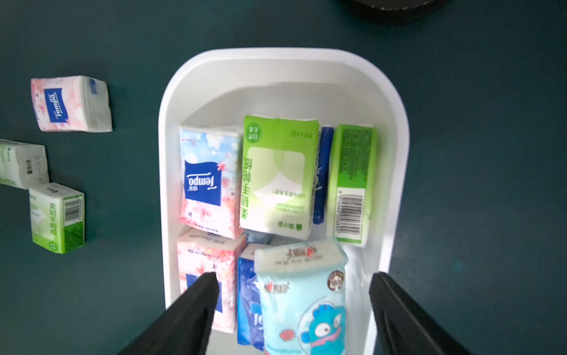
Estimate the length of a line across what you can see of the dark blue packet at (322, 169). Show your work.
Physical span ~ 6.8 cm
Edges: (317, 224), (327, 127)
Span in pixels = sqrt((327 - 317)**2 + (224 - 127)**2) = 98 px
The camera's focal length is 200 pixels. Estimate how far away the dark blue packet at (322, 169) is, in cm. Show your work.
Distance = focal length * physical span / span in pixels = 200 * 6.8 / 98 = 13.9 cm
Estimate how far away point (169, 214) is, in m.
0.16
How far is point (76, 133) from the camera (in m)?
0.26
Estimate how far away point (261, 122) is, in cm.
13.5
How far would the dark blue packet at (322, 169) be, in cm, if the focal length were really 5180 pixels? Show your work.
Distance = focal length * physical span / span in pixels = 5180 * 6.8 / 98 = 359.4 cm
